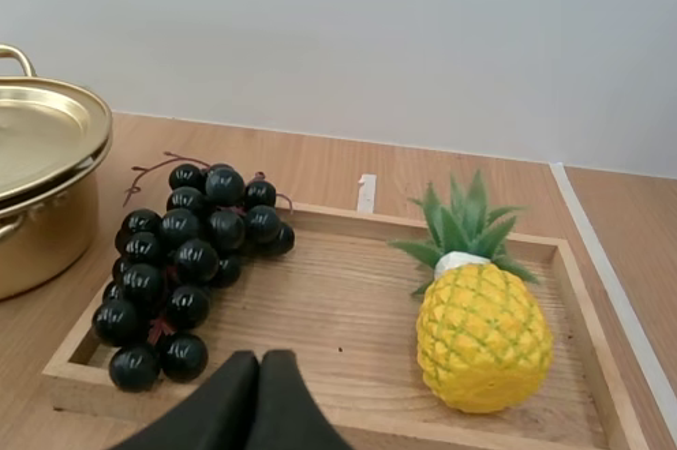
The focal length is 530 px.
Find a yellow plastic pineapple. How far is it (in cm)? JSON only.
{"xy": [485, 338], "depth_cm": 21.4}
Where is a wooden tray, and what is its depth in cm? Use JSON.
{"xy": [333, 302], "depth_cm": 30.0}
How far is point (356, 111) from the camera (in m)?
0.468
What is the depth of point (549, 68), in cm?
42.4
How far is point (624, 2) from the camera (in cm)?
38.8
